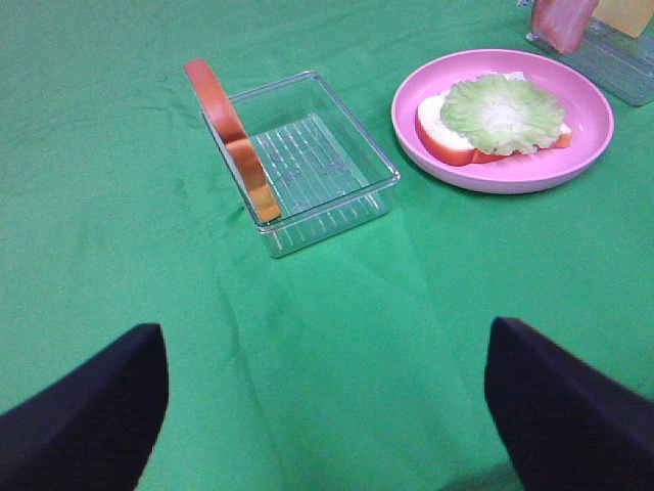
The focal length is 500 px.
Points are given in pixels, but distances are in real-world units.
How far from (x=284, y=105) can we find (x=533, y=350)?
493 mm

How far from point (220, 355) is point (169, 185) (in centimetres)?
20.7

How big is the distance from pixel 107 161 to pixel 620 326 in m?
0.509

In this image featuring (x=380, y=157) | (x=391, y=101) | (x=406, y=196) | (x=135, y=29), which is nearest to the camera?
(x=380, y=157)

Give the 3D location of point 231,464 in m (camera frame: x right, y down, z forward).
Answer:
(-0.062, 0.161, 0.338)

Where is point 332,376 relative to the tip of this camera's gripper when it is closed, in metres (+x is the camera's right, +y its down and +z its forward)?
(0.006, 0.081, 0.251)

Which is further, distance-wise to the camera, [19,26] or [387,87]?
[19,26]

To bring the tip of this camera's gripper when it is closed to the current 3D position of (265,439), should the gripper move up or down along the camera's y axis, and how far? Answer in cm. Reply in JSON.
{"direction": "down", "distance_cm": 11.6}

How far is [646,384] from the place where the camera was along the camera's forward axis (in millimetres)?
351

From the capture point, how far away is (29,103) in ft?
2.084

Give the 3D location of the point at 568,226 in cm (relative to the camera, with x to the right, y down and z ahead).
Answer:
(21.3, 0.3, 44.4)

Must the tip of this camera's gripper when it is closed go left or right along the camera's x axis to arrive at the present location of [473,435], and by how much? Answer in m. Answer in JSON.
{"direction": "right", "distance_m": 0.099}

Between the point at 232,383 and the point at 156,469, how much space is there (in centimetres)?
7.2

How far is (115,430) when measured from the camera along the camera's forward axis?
0.307ft

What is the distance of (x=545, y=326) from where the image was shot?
1.260 ft

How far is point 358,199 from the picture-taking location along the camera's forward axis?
447 millimetres

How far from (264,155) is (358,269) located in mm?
179

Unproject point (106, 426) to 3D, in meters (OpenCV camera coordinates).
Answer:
(-0.039, 0.036, 0.090)

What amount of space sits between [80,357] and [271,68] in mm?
409

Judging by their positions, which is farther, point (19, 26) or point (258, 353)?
point (19, 26)

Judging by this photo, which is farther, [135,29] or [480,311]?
[135,29]

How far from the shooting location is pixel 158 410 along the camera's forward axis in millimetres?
115

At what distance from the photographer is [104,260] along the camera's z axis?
0.462m

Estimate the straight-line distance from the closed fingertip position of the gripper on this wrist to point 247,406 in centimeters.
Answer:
26.7

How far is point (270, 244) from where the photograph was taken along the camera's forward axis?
44.7 cm

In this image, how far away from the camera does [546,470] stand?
0.094 m

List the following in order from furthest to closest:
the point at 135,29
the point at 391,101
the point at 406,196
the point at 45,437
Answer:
the point at 135,29 > the point at 391,101 > the point at 406,196 > the point at 45,437
